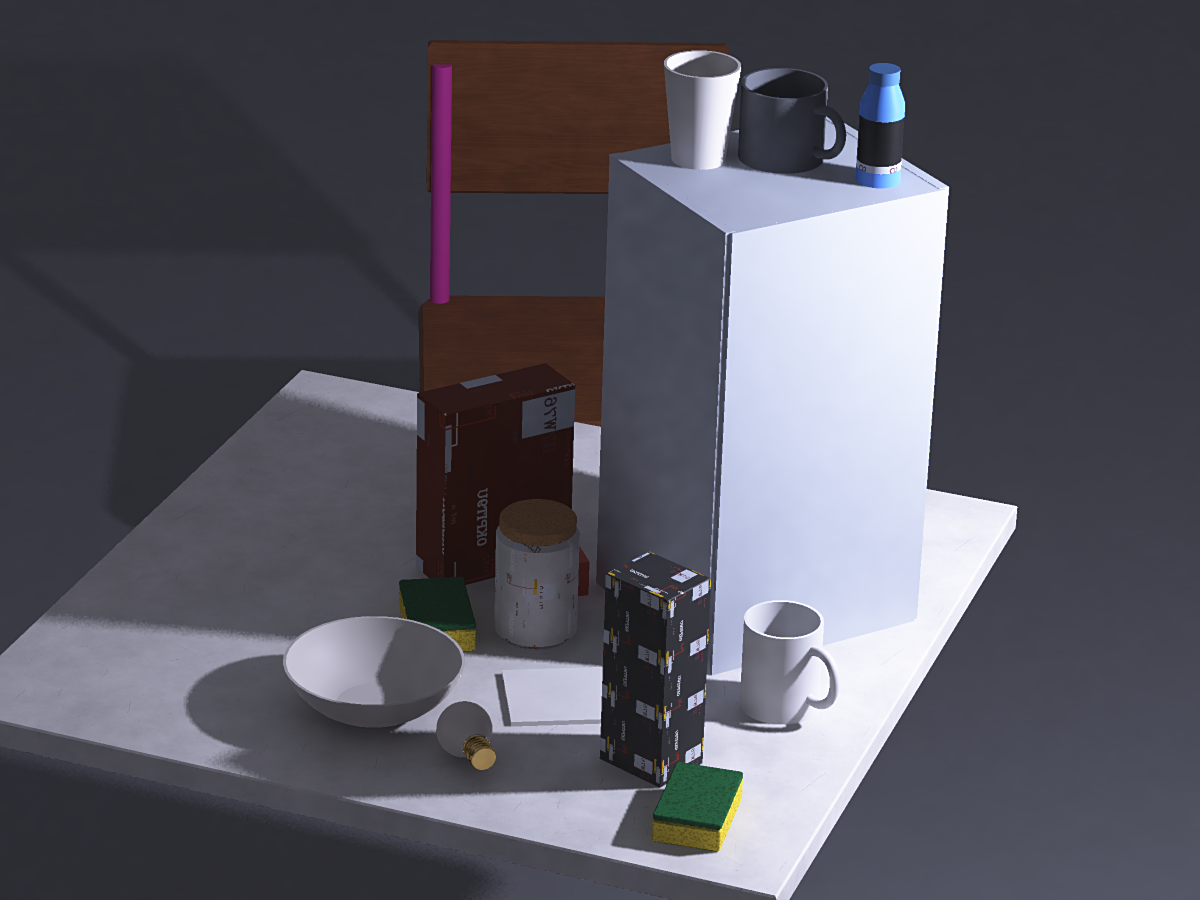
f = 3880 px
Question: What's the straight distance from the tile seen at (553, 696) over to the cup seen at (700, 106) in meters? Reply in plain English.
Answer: About 0.60 meters, straight-line.

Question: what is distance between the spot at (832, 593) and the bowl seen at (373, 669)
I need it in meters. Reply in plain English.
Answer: Approximately 0.47 meters.

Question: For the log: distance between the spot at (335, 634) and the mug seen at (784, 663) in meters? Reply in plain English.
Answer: Somewhere around 0.45 meters.

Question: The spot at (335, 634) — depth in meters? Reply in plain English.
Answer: Close to 3.88 meters.

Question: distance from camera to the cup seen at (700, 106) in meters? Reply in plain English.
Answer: I'd say 3.79 meters.

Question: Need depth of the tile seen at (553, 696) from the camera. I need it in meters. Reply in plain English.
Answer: 3.85 meters.

